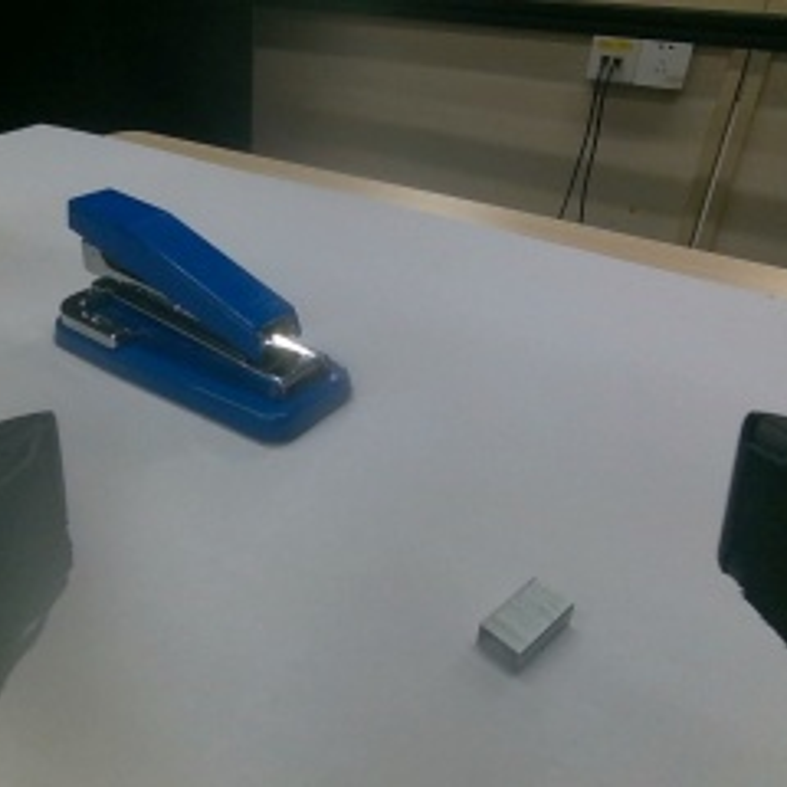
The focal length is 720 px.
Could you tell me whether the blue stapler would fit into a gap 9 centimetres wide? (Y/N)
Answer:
Y.
